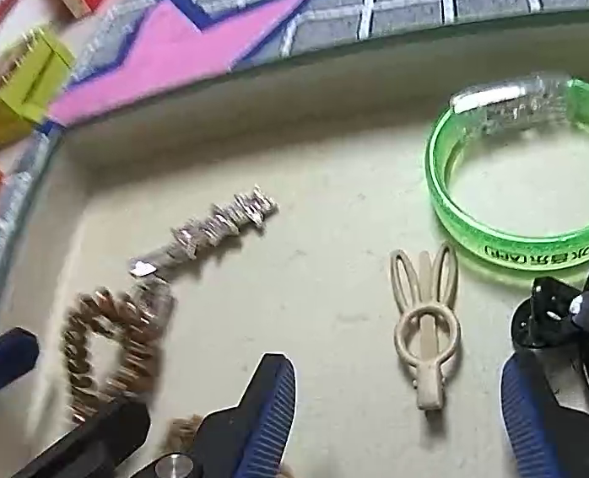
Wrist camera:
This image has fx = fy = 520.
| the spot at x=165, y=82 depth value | 0.295 meters |
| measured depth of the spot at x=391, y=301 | 0.161 meters |
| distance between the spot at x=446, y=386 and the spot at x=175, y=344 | 0.100 meters |
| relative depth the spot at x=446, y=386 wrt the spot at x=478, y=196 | -0.027 meters |
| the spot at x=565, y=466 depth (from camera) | 0.072 meters |
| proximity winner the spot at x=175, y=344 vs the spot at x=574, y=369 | the spot at x=574, y=369 |
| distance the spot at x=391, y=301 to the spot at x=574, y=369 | 0.060 meters |
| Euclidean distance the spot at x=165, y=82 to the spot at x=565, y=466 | 0.286 meters |
